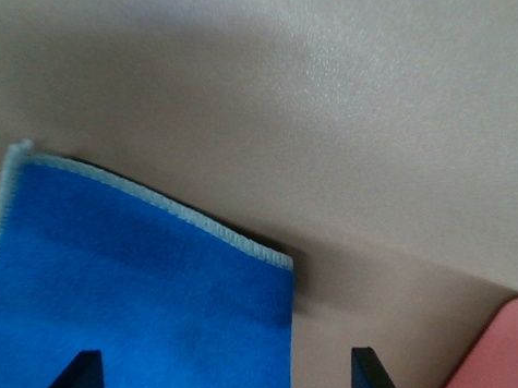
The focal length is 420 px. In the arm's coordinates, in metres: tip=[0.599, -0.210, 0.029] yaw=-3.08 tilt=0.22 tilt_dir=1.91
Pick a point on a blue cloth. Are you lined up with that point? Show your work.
Blue cloth: at (91, 262)
Spot straight below the gripper: (228, 311)
Offset right in the picture: about -0.057 m
Offset up in the picture: about 0.027 m
Picture right, in the arm's axes = (cos(yaw), sin(yaw)) = (cos(-3.08), sin(-3.08)) = (-0.998, -0.062)
Picture up, in the arm's axes = (-sin(yaw), cos(yaw)) = (0.062, -0.998)
Move = offset right * picture right + offset up * picture up = -0.057 * (-0.998, -0.062) + 0.027 * (0.062, -0.998) = (0.059, -0.023) m
Target = tip + move = (0.599, -0.210) + (0.059, -0.023) = (0.658, -0.233) m
Distance to move = sqrt(0.059^2 + (-0.023)^2) = 0.063 m
Lined up (within 0.02 m)? 0.063 >= 0.02, so no
